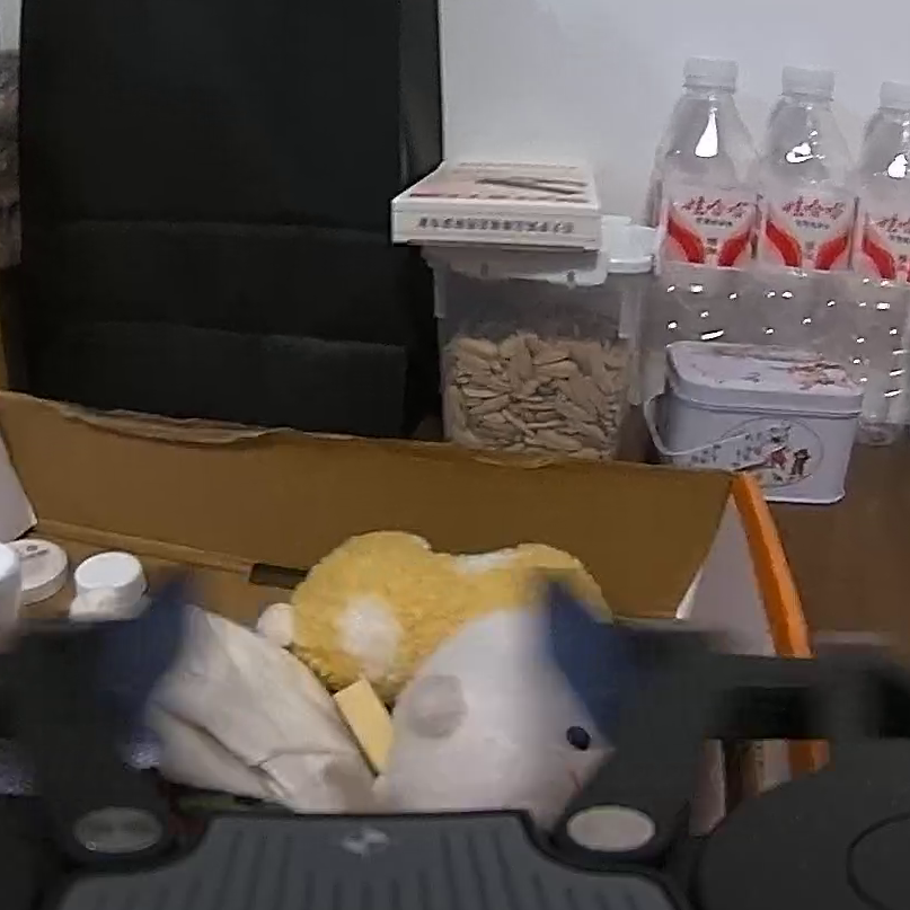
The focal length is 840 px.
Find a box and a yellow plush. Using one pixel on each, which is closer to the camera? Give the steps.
Box: at (538, 332), depth ≈ 42.2 cm
Yellow plush: at (381, 597), depth ≈ 25.4 cm
Compare the depths: 25.4 < 42.2
Closer: yellow plush
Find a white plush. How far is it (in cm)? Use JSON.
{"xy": [488, 714], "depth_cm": 18.4}
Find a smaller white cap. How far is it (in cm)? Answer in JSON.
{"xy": [802, 82], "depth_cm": 43.0}
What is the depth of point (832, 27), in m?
0.435
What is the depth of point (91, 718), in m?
0.071
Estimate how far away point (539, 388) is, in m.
0.428
